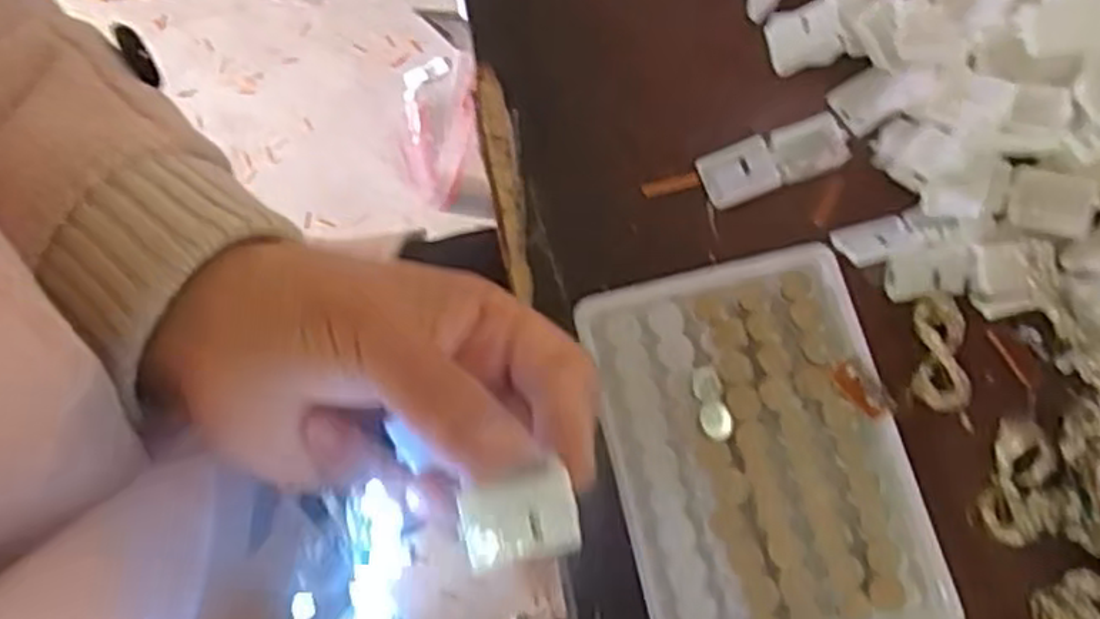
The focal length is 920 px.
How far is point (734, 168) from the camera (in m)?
0.348
